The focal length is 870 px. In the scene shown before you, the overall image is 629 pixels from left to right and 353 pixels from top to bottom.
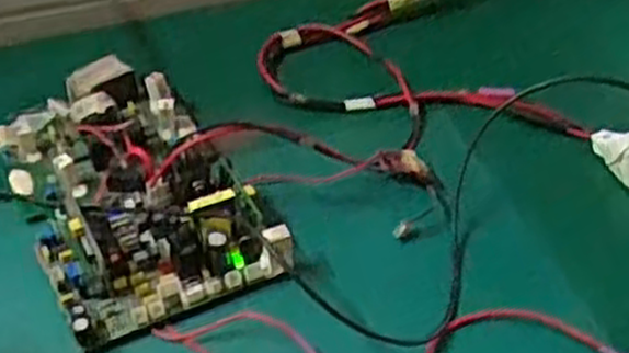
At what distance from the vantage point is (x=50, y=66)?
2.048ft

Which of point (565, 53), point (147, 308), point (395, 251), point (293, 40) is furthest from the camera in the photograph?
point (565, 53)

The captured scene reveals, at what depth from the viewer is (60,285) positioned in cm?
46.2

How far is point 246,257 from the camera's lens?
47.6 centimetres

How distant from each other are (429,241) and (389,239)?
2.3 cm

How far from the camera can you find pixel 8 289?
1.544ft

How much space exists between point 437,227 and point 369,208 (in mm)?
43

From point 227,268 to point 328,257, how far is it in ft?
0.200

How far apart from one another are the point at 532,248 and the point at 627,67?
0.419m

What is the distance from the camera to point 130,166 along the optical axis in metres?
0.516

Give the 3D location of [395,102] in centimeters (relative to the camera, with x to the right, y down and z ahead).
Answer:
(5.5, -5.0, 59.4)

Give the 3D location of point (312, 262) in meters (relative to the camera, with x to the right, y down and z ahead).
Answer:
(-0.001, 0.049, 0.494)

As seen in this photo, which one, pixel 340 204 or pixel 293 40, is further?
pixel 293 40

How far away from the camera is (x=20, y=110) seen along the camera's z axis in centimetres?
58.0

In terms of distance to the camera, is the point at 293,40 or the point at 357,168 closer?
the point at 357,168

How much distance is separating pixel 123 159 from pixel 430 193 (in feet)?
0.611

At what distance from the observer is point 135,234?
0.478 metres

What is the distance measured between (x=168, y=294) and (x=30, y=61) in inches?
10.07

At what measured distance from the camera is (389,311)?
463 mm

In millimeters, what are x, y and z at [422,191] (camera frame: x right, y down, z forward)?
(66, 9, 532)

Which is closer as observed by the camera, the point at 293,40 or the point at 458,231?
the point at 458,231

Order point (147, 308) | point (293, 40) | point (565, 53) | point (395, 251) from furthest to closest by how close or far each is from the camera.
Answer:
point (565, 53) > point (293, 40) > point (395, 251) > point (147, 308)

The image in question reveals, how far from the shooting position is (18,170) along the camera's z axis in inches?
20.90
